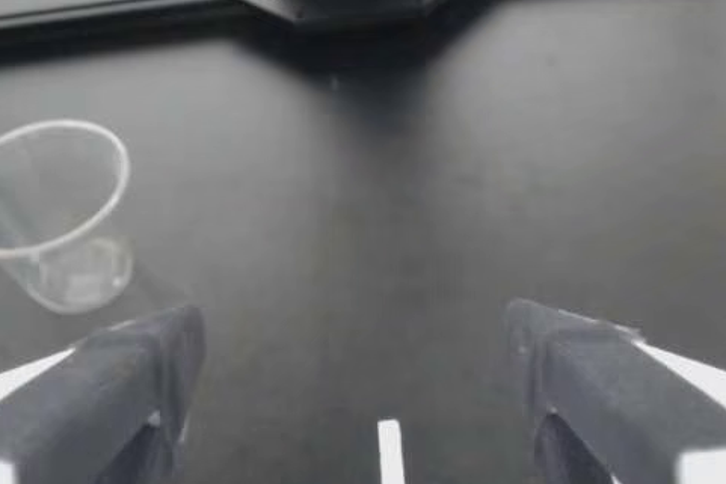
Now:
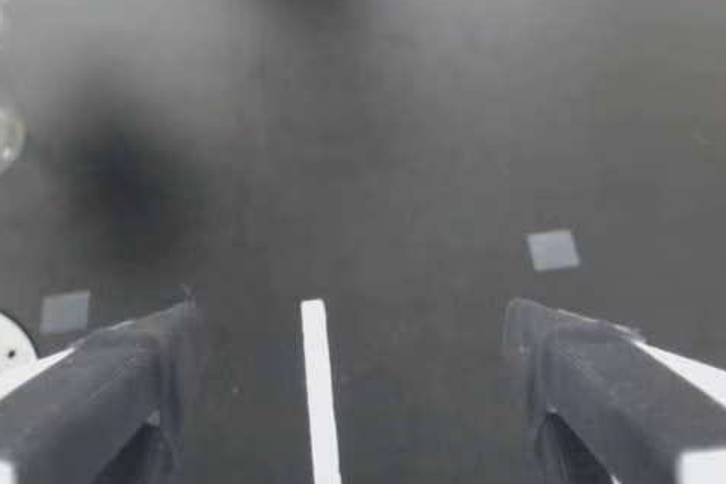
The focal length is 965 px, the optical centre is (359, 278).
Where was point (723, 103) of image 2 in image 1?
out of view
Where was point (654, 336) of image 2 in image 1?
hidden
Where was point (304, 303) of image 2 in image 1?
[380, 424]
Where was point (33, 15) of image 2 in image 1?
[141, 157]
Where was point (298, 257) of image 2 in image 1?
[375, 380]
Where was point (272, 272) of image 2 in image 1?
[351, 394]
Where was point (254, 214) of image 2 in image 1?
[335, 340]
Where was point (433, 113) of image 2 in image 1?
[498, 249]
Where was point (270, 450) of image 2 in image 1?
out of view
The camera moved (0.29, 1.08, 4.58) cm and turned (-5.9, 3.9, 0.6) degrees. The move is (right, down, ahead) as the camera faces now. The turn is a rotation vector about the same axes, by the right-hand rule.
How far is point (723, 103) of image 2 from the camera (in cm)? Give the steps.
Same point in image 1: out of view, so can't triangulate
Depth by eye ≈ 44.7 cm
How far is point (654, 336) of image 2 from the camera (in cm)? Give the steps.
Same point in image 1: hidden, so can't triangulate
Depth by eye ≈ 38.2 cm
